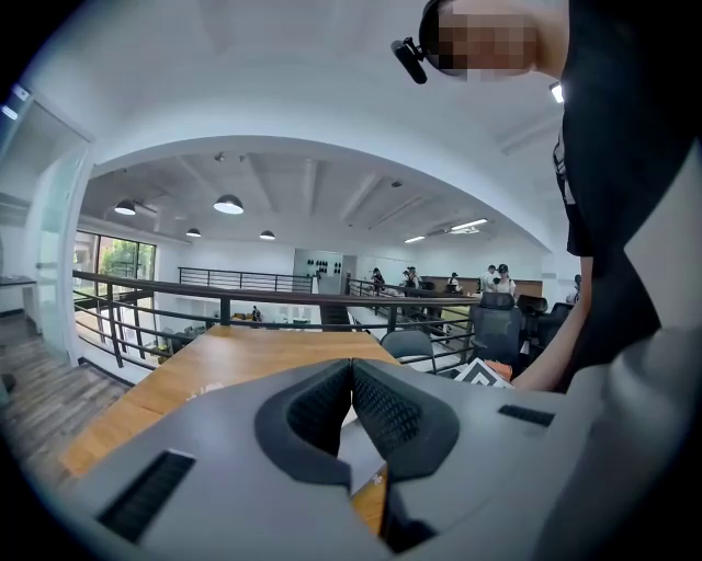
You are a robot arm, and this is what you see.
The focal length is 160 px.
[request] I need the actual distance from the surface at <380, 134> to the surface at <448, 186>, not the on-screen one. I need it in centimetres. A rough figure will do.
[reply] My estimate is 98 cm.
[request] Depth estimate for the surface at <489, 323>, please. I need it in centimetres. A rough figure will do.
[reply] The surface at <489, 323> sits about 149 cm away.
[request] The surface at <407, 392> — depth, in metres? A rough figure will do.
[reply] 0.07 m or so.
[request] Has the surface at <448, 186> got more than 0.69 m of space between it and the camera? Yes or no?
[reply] Yes
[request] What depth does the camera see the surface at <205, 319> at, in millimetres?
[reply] About 1013 mm.
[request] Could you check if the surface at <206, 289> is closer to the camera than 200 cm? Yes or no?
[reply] Yes
